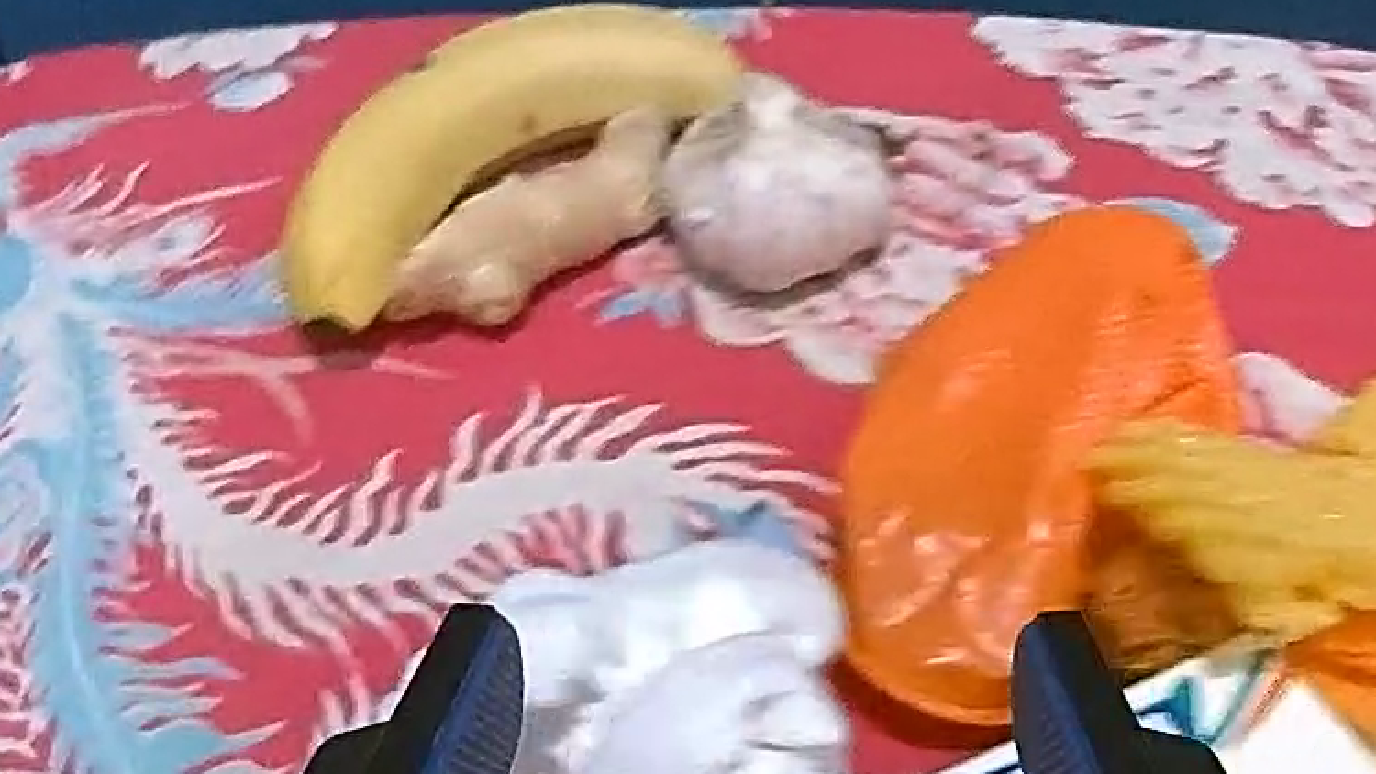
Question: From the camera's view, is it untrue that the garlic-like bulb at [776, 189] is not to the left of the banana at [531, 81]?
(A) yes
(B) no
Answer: (B) no

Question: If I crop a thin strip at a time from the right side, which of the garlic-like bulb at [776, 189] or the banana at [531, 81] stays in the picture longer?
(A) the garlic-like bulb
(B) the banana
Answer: (B) the banana

